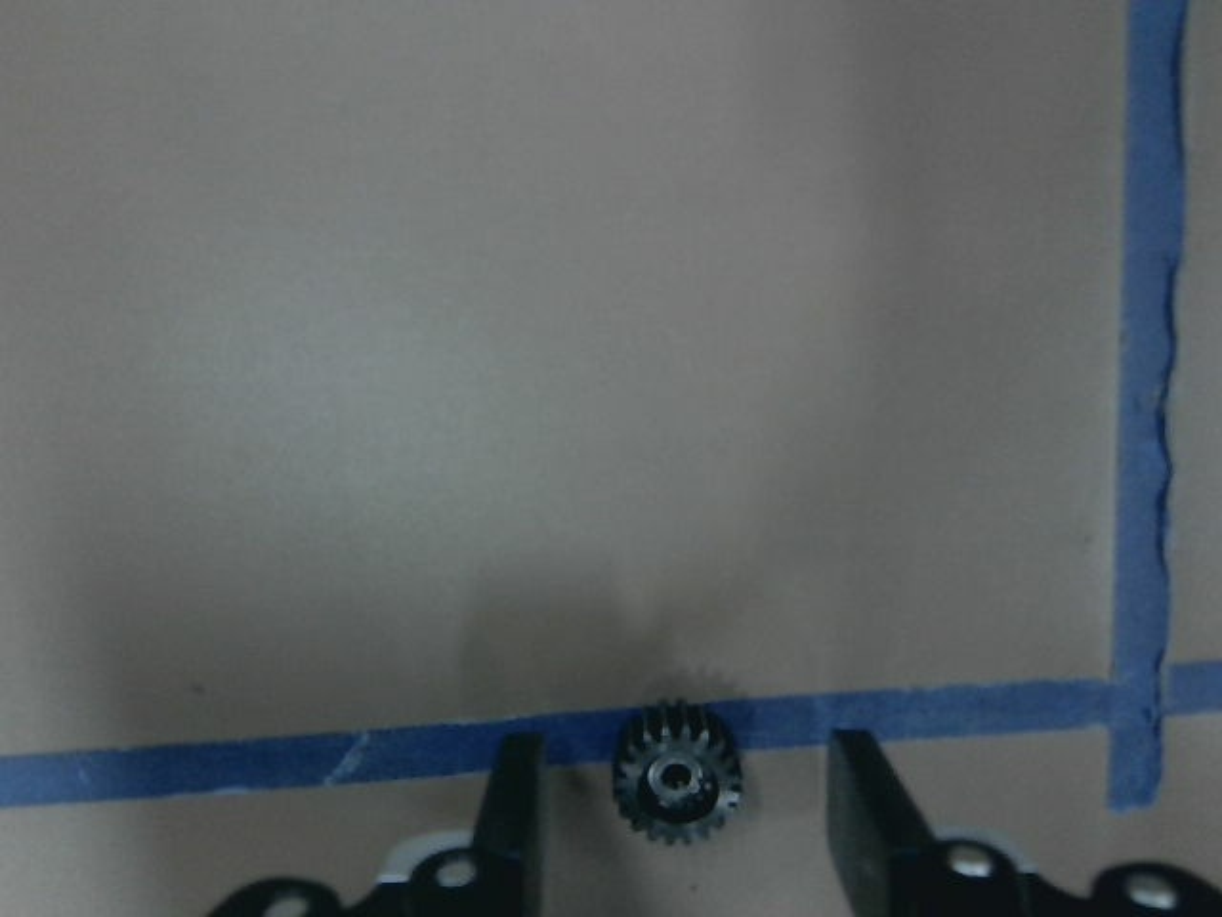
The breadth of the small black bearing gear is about 22 mm.
